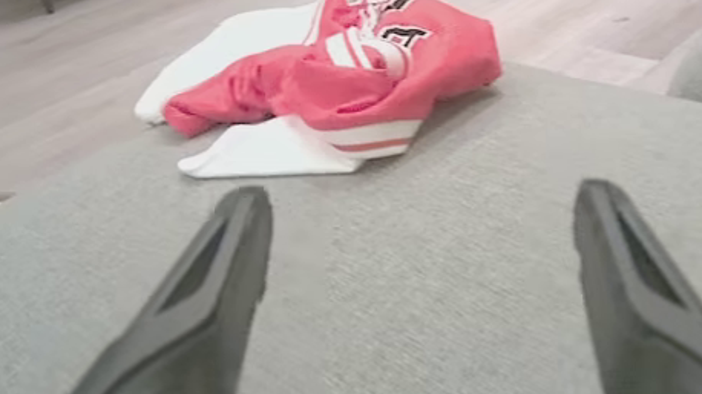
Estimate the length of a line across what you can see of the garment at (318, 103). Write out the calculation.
Actual size ≈ 19.1 cm
Endpoints: (206, 177), (460, 11)
Apparent size = √((460 − 206)² + (177 − 11)²) = 303 px
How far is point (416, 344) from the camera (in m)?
0.281
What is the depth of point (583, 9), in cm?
157.0
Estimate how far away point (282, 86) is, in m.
0.431
